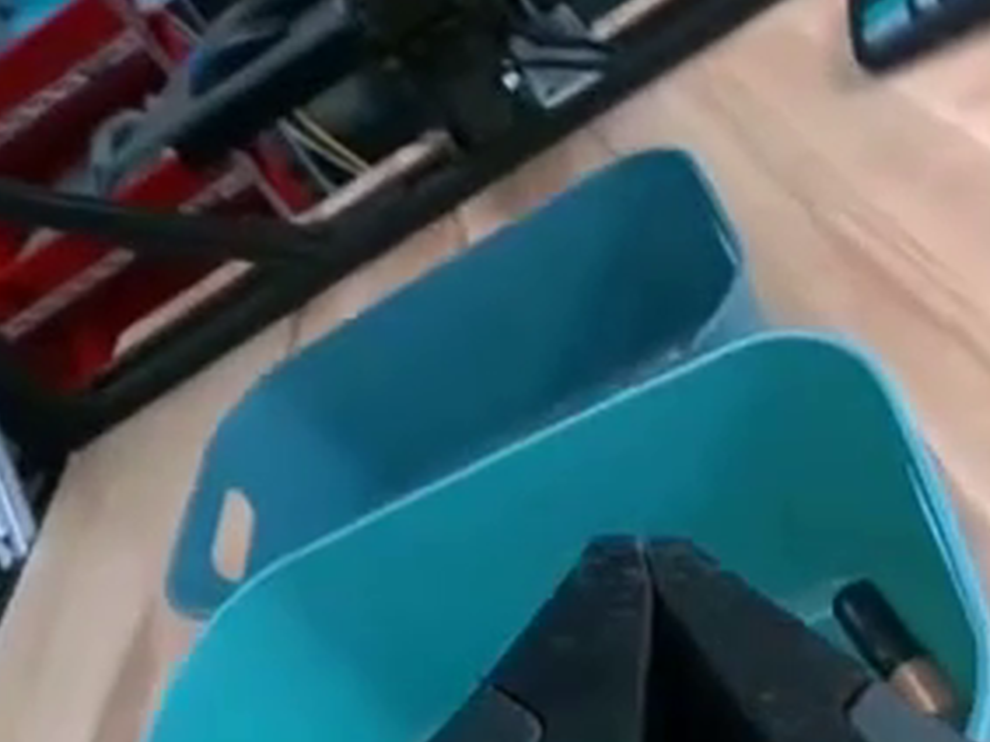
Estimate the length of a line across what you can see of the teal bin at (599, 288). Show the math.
Real size ≈ 20.9 cm
Edge pixels: (189, 501), (727, 224)
Size in pixels = √((727 - 189)² + (501 - 224)²) = 605 px
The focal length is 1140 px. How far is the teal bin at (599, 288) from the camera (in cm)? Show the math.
Depth = focal length × real size / size in pixels = 1140 × 20.9 / 605 = 39.4 cm
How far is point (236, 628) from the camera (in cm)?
31.1
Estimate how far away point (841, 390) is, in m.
0.26
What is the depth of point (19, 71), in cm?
215.3
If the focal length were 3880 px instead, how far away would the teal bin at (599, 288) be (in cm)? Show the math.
Depth = focal length × real size / size in pixels = 3880 × 20.9 / 605 = 134.0 cm
